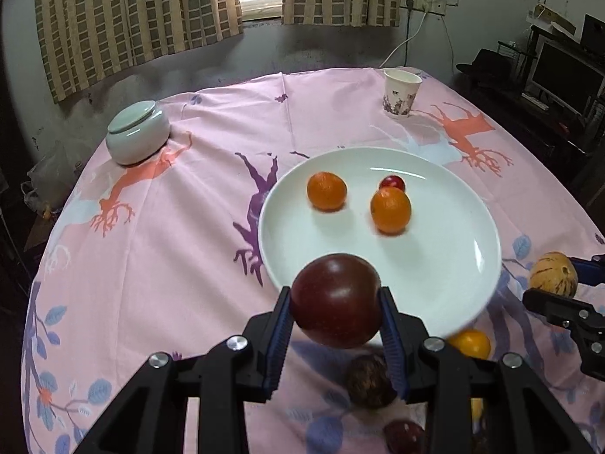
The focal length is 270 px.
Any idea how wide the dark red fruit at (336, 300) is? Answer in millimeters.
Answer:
36mm or so.
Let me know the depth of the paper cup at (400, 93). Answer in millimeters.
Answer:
I'd say 430mm.
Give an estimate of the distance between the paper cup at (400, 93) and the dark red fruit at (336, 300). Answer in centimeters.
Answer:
It's about 43.8cm.
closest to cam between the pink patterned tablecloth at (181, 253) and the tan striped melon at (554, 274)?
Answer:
Going with the tan striped melon.
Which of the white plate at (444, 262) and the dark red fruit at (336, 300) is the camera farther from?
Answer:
The more distant is the white plate.
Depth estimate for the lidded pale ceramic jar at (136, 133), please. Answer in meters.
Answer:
Roughly 0.354m from the viewpoint.
